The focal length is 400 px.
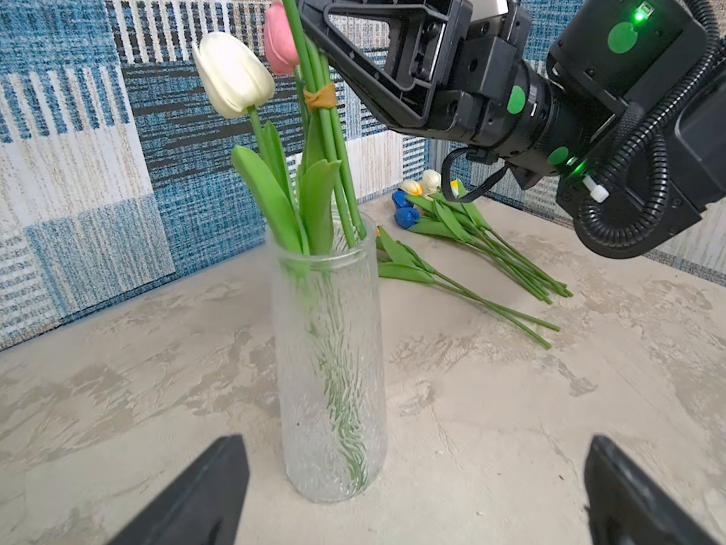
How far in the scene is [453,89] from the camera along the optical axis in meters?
0.199

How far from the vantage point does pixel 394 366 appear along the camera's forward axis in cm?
43.5

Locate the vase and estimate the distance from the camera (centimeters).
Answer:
(328, 379), 27.1 centimeters

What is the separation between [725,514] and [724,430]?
86mm

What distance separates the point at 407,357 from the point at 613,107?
303 millimetres

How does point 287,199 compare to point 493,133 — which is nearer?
point 493,133

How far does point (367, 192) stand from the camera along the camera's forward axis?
31.41 inches

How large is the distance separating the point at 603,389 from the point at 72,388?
518 millimetres

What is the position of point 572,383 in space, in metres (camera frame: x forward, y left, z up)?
(0.402, -0.215, -0.105)

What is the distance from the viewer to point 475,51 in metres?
0.187

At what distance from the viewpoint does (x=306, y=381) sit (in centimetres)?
27.3

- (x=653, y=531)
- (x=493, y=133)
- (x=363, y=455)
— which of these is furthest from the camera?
(x=363, y=455)

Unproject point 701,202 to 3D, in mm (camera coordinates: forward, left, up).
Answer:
(215, -202, 39)

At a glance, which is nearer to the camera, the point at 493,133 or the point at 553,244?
the point at 493,133

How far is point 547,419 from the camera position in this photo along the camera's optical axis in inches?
14.61

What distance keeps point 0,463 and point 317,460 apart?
0.264 meters

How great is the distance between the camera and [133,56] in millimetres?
475

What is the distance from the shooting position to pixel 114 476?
36.1 cm
